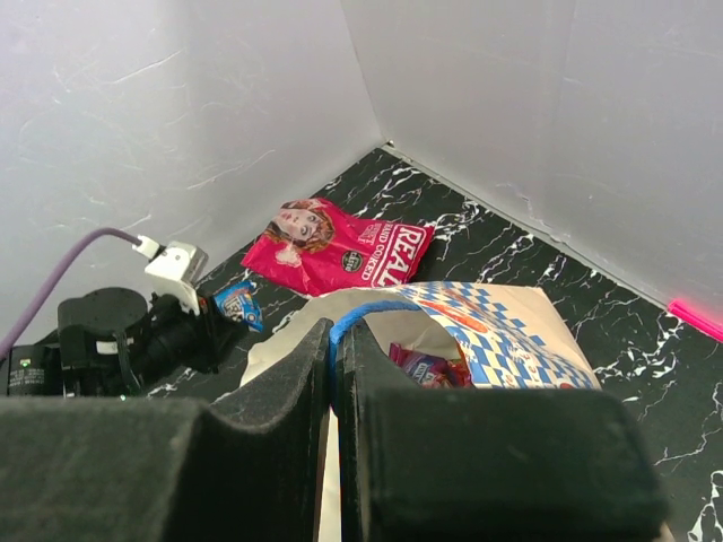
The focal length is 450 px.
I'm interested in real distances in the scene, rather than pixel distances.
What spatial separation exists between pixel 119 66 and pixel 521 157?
558 mm

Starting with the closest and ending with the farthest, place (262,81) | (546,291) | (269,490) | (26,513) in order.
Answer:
(26,513) < (269,490) < (546,291) < (262,81)

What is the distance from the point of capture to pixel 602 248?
59.0cm

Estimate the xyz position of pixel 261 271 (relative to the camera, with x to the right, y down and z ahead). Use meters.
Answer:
(-0.142, -0.005, 0.626)

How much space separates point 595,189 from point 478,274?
0.188 meters

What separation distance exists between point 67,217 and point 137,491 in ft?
2.476

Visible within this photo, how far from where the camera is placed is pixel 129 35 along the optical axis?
1.882ft

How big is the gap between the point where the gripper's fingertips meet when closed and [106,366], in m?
0.352

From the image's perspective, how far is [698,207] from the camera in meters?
0.449

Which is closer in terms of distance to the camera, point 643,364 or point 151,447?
point 151,447

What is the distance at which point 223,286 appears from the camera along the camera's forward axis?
30.53 inches

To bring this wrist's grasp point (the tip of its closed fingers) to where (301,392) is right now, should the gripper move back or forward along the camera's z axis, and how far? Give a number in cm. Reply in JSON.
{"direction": "back", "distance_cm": 6.4}

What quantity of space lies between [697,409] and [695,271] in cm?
15.1

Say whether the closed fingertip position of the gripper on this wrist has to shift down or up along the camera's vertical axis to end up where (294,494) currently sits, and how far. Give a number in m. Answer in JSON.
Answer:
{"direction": "down", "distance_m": 0.019}

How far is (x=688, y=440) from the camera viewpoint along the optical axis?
1.476 ft

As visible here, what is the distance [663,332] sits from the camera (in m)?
0.520

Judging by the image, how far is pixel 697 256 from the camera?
48.3cm

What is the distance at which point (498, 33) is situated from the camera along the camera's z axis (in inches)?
20.45

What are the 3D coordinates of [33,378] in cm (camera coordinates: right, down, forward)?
(-28.8, 9.1, 38.4)

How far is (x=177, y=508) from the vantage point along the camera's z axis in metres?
0.035

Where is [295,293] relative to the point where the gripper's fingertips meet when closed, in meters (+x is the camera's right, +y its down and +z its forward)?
(-0.100, 0.012, 0.570)

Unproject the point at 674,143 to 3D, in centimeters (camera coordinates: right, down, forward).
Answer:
(30.6, -12.8, 43.0)

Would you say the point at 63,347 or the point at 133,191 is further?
the point at 133,191

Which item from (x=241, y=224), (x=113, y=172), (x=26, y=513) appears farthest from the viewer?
(x=241, y=224)

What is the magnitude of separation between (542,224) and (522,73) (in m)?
0.222

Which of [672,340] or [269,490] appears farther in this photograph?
[672,340]

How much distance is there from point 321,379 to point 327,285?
20.66 inches
